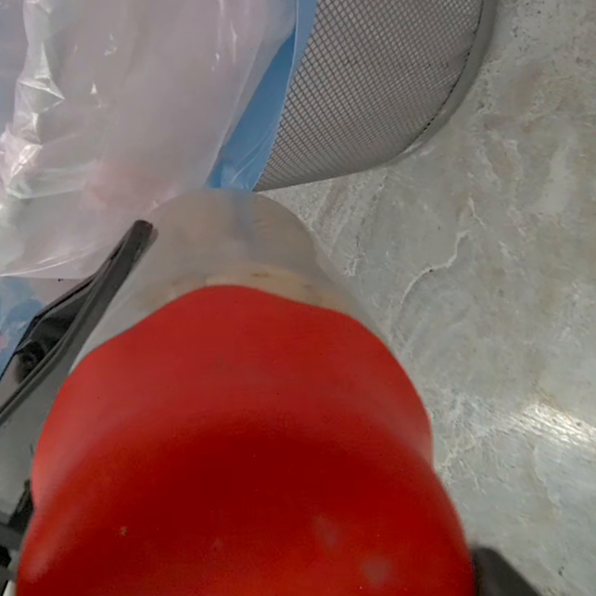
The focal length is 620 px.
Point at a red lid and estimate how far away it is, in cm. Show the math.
Position in the image: (245, 561)
Edges: (28, 532), (462, 532)
Size in the image = 462 - 28 = 434 px
True size ≈ 5.7 cm
Depth = focal length × true size / size in the image = 620 × 5.7 / 434 = 8.1 cm
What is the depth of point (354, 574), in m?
0.080
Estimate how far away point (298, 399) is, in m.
0.080
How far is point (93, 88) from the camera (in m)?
0.195
